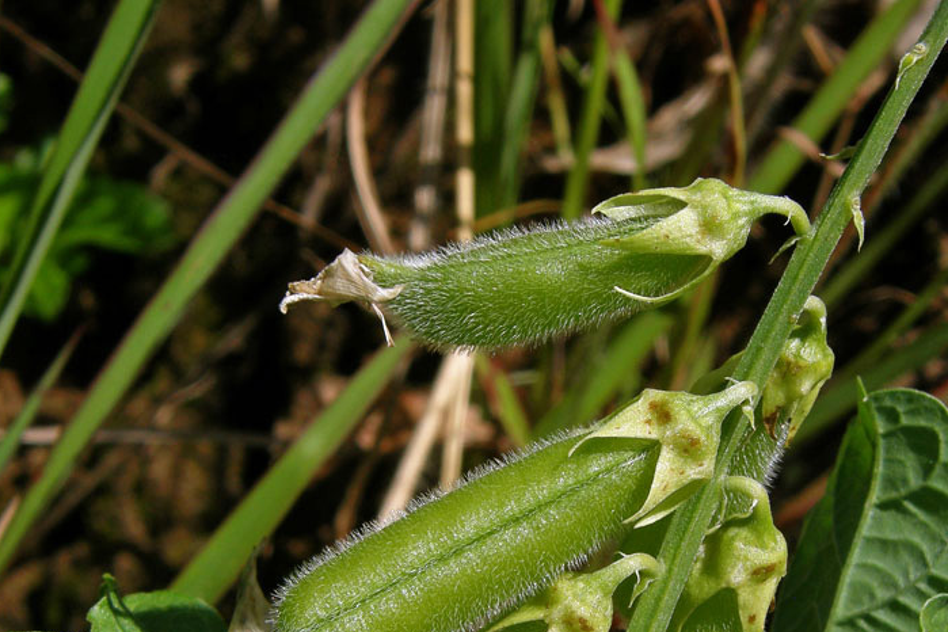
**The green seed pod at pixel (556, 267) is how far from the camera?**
Approximately 13.7 cm.

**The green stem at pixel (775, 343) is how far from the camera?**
Approximately 13.1 cm.

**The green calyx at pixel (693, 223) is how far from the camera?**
Approximately 13.3 cm.

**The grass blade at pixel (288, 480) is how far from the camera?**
Approximately 20.0 cm.

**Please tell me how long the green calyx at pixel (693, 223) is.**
Approximately 1.4 cm.

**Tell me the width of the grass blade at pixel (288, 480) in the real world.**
Approximately 0.4 cm.

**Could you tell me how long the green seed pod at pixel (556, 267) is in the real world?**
Approximately 3.7 cm.

